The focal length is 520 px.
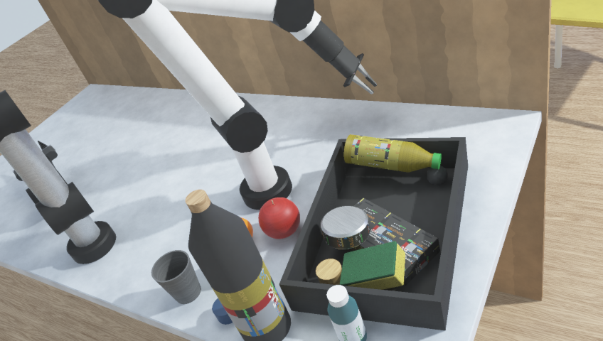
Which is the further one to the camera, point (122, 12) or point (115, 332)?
point (115, 332)

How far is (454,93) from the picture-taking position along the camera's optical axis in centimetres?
120.1

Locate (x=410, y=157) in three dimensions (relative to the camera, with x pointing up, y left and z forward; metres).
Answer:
(0.025, -0.208, 1.000)

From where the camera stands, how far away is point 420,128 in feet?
3.909

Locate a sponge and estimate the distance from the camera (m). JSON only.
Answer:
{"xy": [374, 267], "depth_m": 0.851}

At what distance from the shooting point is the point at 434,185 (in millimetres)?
1039

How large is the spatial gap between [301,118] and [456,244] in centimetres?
58.1

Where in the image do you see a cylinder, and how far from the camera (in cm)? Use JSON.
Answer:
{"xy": [329, 272], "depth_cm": 89.2}

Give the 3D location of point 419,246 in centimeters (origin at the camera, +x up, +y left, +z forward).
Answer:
(-12.8, -20.1, 88.9)

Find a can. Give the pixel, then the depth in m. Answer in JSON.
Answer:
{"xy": [345, 227], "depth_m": 0.911}

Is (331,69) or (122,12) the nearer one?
(122,12)

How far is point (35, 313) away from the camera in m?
2.086

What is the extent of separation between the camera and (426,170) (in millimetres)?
1079

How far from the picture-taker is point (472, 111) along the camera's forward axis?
118.8 centimetres

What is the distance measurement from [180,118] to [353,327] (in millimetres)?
942

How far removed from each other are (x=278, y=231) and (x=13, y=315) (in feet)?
5.391

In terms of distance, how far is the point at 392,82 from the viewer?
1.263 m

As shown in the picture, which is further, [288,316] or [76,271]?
[76,271]

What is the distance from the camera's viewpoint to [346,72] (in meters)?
1.116

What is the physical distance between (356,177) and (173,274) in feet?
1.392

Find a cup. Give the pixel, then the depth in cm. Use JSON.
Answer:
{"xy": [181, 284], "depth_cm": 94.3}
